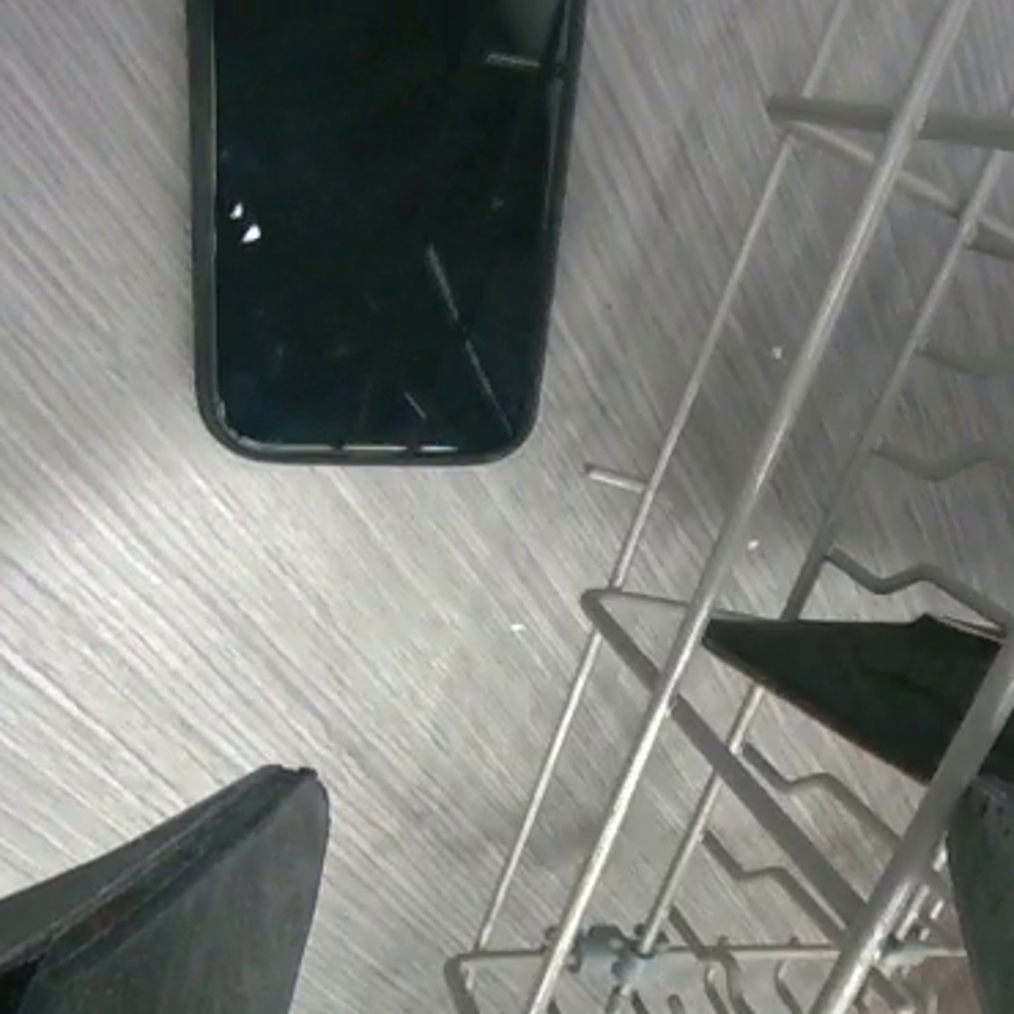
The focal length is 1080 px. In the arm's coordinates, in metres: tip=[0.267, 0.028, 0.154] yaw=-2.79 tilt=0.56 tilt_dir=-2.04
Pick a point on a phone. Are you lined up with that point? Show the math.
Phone: at (376, 135)
Spot straight below the gripper: (396, 482)
Error right in the picture ~ 0.002 m
Error up in the picture ~ 0.077 m
Picture right, in the arm's axes = (cos(yaw), sin(yaw)) = (cos(-2.79), sin(-2.79)) = (-0.939, -0.344)
Picture up, in the arm's axes = (-sin(yaw), cos(yaw)) = (0.344, -0.939)
Move = error right * picture right + error up * picture up = 0.002 * (-0.939, -0.344) + 0.077 * (0.344, -0.939) = (0.025, -0.073) m
Goal = tip + move = (0.267, 0.028) + (0.025, -0.073) = (0.292, -0.045) m
Length of the move = sqrt(0.025**2 + (-0.073)**2) = 0.077 m
Lined up (within 0.02 m)? 0.077 >= 0.02, so no
